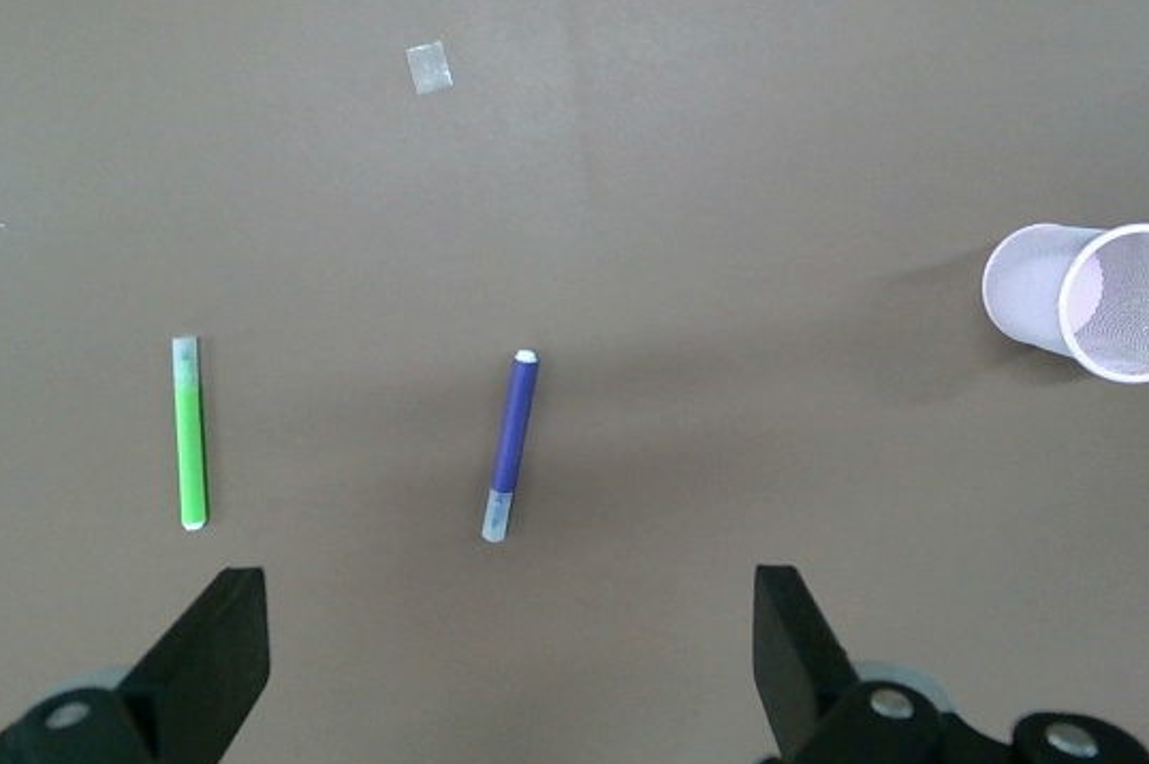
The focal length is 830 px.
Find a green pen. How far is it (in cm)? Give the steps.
Pixel: (191, 432)
Opposite edges: (184, 335), (195, 529)
Span in the image = sqrt((195 - 184)^2 + (529 - 335)^2) = 194 px
Physical span: about 13.1 cm
Depth = focal length * physical span / span in the image = 830 * 13.1 / 194 = 56.0 cm
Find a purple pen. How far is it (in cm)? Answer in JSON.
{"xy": [509, 444], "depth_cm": 54.2}
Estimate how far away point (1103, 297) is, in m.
0.512
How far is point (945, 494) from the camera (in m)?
0.554
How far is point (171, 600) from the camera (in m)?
0.563
